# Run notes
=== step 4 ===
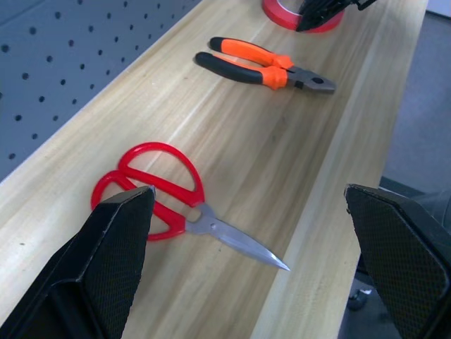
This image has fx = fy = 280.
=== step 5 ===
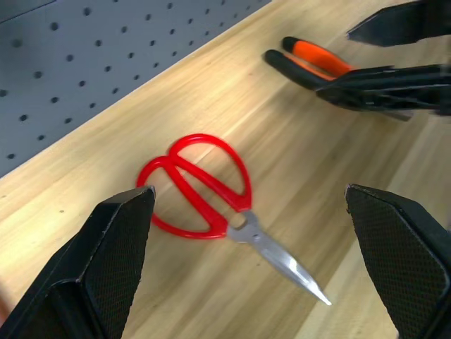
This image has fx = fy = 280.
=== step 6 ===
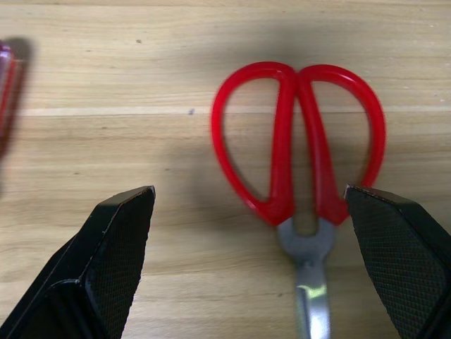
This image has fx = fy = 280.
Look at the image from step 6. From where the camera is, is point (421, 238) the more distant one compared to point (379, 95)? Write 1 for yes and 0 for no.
0
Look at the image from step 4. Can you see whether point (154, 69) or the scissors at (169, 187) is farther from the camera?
point (154, 69)
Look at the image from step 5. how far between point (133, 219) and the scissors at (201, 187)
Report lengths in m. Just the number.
0.152
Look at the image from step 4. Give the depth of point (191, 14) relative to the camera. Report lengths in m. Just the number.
0.380
